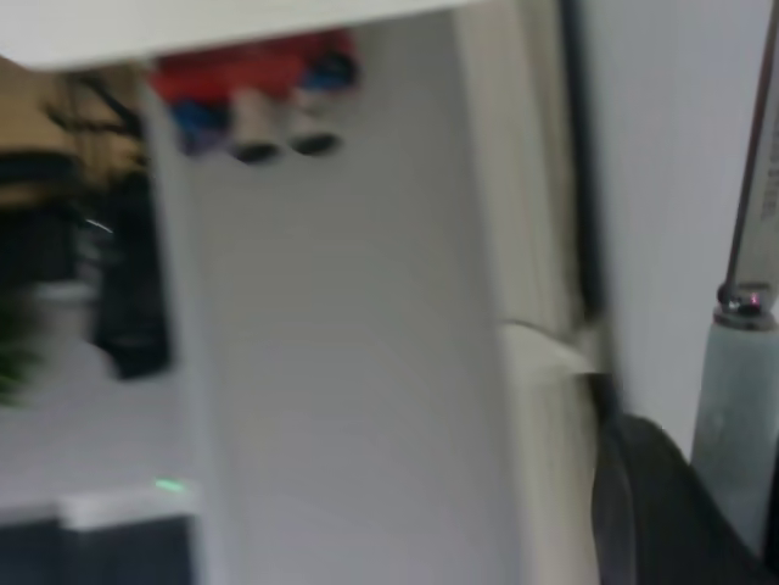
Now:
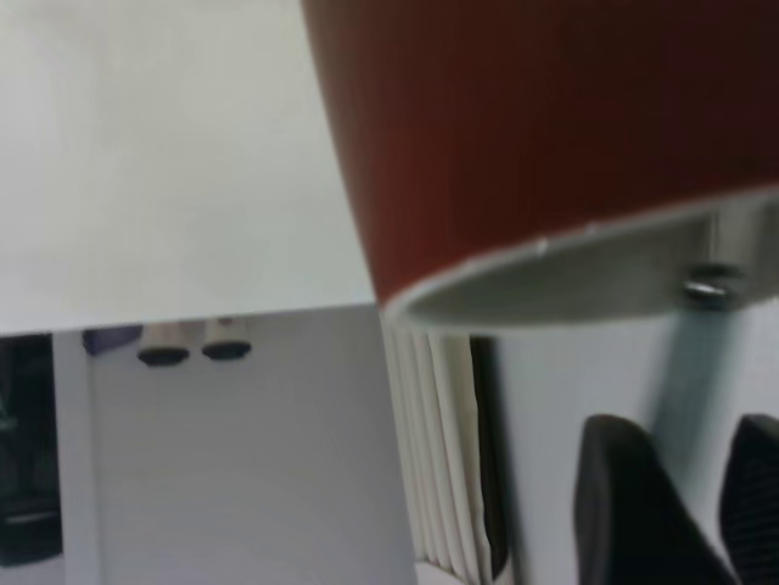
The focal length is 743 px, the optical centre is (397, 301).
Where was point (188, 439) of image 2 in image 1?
[285, 232]
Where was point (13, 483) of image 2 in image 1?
[123, 309]
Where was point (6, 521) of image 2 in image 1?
[115, 341]
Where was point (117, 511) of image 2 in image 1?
[226, 298]
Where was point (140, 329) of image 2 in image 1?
[231, 122]
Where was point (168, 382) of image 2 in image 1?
[263, 178]
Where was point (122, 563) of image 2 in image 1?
[234, 344]
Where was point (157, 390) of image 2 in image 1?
[253, 187]
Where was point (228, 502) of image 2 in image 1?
[326, 290]
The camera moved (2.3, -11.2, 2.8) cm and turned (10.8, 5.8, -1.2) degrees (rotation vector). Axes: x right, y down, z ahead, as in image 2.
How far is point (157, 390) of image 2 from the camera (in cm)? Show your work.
Same point in image 1: (253, 187)
Lens distortion: small
Corrected for the turn = (253, 187) rotated by (-10.8, -5.8, 1.2) degrees = (176, 323)
Shift in y = 323 − 390 = -67 px
Pixels from centre = 323 − 301 = 22 px
Depth = (focal length × move down − pixels from centre × move ahead) ÷ shift = (743 × (-11.2) − 22 × 2.8) ÷ (-67) = (-8321.6 − 61.6) ÷ (-67) = -8383.2 ÷ (-67) = 125.1 cm
